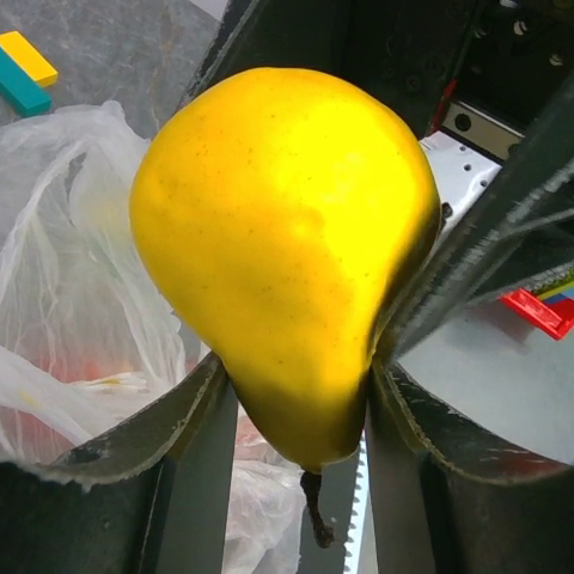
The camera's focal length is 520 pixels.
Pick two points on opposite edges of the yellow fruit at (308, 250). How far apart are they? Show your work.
Actual span: about 6.3 cm
Edge pixels: (196, 330), (428, 166)
Span in pixels = sqrt((428 - 196)^2 + (330 - 166)^2) = 284 px
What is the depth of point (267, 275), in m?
0.10
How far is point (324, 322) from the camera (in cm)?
10.6
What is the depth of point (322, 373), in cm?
11.1
